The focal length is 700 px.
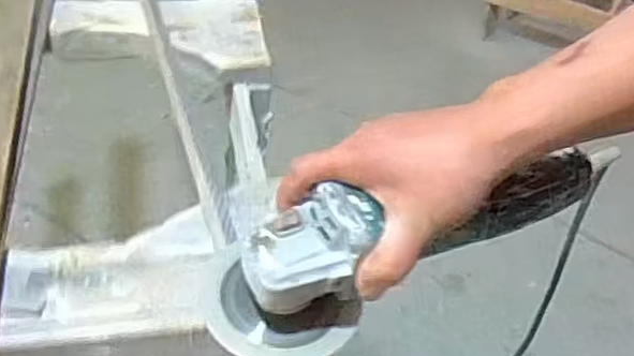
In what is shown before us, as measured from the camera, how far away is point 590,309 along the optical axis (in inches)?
62.68

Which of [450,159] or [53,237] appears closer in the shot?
[450,159]

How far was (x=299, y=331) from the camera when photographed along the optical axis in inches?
17.88

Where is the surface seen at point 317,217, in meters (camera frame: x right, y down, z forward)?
(0.000, 0.024, 0.434)

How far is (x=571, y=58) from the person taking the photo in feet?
1.280

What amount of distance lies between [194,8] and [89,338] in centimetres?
50.6

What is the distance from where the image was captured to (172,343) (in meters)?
0.508

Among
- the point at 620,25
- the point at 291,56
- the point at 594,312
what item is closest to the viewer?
the point at 620,25

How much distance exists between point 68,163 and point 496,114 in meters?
1.515

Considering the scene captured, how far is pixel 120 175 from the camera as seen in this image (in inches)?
70.86

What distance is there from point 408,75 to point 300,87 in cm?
39.3

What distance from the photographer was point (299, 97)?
87.24 inches

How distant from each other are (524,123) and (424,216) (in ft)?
0.257

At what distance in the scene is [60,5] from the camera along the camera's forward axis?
2.788ft

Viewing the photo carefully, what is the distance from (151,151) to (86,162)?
16.5cm

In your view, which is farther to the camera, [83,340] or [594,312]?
[594,312]

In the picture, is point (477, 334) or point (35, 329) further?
point (477, 334)

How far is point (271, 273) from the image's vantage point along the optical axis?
423 millimetres

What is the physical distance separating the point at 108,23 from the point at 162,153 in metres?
1.028

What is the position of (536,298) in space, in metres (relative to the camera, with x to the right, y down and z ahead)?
(0.466, 0.255, 1.462)

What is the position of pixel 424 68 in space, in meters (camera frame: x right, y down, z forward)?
(0.374, -0.382, 2.414)

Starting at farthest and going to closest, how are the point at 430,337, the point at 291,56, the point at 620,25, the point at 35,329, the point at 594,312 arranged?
the point at 291,56
the point at 594,312
the point at 430,337
the point at 35,329
the point at 620,25

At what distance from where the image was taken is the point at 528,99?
39.5cm
